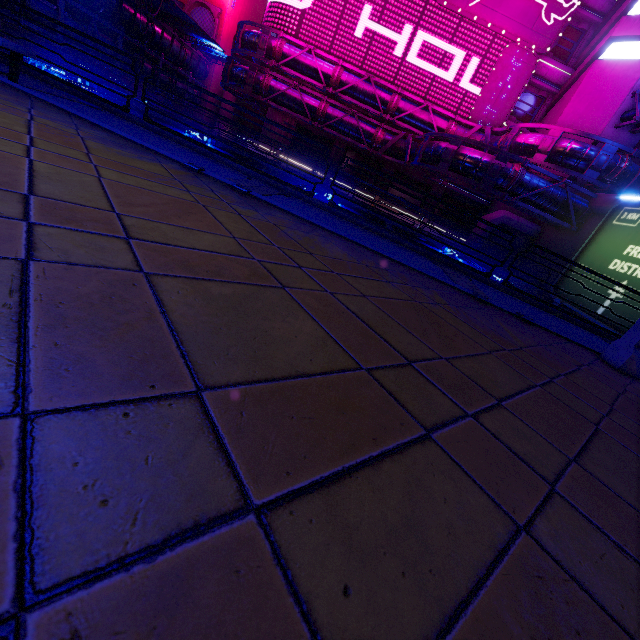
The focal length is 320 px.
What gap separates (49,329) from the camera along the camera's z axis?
107 centimetres

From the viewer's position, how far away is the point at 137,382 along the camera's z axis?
1025mm

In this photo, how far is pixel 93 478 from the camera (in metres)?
0.74

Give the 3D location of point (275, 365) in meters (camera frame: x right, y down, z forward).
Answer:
(-0.20, 0.20, 1.41)

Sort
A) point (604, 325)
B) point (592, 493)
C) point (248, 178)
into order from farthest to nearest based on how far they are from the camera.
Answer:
1. point (604, 325)
2. point (248, 178)
3. point (592, 493)

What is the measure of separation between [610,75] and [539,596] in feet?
109

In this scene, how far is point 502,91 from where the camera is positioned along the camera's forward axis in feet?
82.9

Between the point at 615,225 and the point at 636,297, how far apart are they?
4857mm

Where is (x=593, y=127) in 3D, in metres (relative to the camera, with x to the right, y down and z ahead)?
(19.11, -13.45, 22.36)

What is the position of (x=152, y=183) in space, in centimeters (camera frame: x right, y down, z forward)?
(-171, -140, 328)

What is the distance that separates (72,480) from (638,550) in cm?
203

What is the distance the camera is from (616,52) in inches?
867

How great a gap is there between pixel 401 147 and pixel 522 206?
11118 mm

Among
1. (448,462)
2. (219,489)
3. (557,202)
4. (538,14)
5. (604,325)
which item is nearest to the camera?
(219,489)

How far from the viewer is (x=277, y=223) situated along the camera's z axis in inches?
159

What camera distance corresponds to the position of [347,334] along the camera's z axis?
1.99m

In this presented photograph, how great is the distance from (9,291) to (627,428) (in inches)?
157

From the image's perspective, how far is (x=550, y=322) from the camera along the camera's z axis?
23.6 ft

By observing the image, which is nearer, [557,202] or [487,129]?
[557,202]

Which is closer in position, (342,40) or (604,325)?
(604,325)

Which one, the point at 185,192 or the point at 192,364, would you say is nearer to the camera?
the point at 192,364

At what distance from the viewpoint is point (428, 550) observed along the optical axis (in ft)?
3.03

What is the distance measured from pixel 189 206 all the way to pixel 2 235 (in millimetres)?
1811
